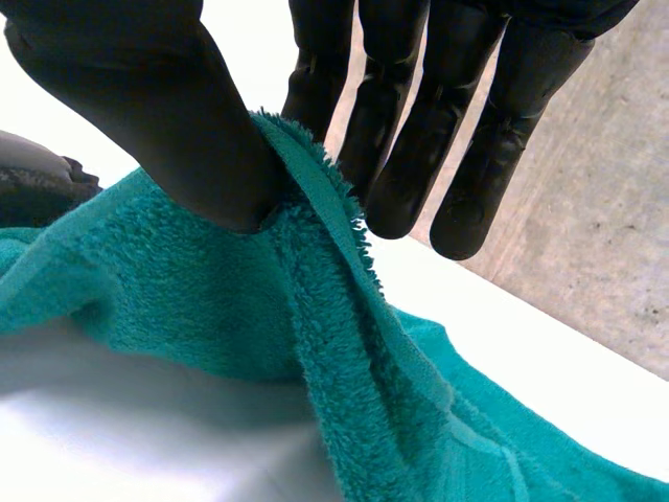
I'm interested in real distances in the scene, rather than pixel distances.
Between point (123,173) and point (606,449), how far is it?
667mm.
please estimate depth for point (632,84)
544mm.
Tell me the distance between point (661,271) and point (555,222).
144mm.
